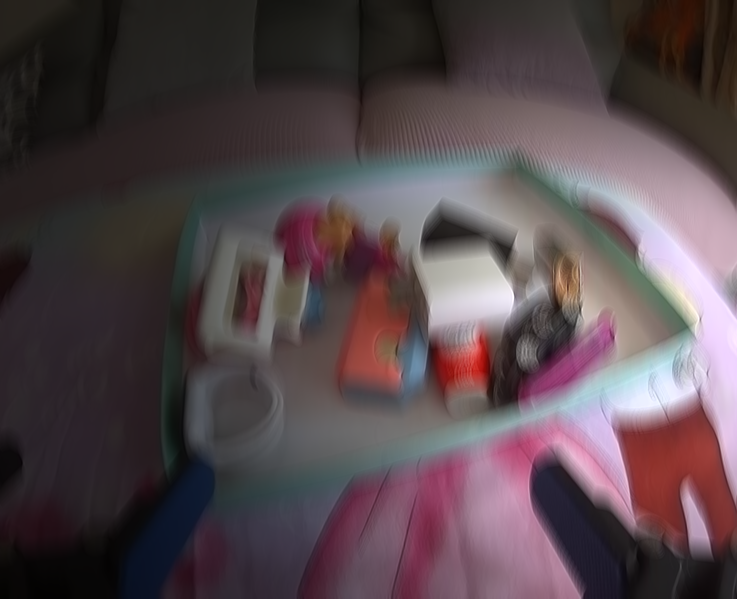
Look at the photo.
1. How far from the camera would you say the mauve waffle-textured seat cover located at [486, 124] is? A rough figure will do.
around 0.48 m
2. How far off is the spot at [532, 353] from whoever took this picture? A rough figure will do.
around 0.16 m
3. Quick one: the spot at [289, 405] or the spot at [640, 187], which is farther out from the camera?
the spot at [640, 187]
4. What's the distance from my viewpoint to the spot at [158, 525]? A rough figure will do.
around 0.07 m
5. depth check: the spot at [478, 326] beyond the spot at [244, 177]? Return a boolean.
false
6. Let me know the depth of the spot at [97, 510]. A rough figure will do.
around 0.13 m
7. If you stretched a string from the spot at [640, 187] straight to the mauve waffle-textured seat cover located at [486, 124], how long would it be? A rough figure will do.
around 0.25 m
